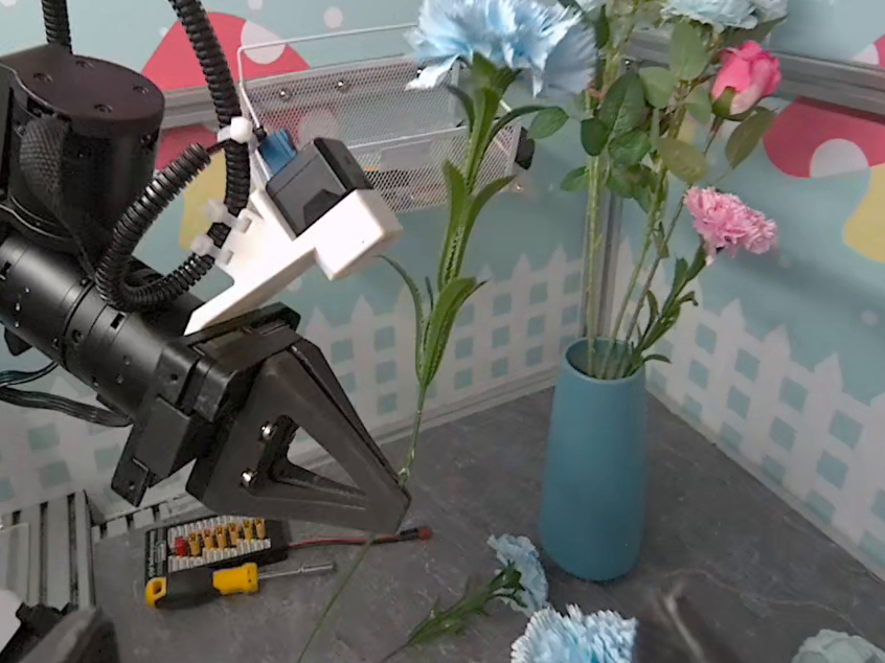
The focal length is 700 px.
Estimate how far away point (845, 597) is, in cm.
66.1
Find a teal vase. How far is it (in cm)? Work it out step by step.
Pixel: (593, 478)
Edge pixels: (545, 457), (645, 466)
Apparent size = √((645 - 545)² + (466 - 457)²) = 100 px
True size ≈ 8.9 cm
Depth = focal length × true size / apparent size = 700 × 8.9 / 100 = 62.3 cm
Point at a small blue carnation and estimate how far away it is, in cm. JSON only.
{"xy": [517, 552], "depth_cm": 66.3}
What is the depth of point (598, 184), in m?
0.661
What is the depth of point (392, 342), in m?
0.933
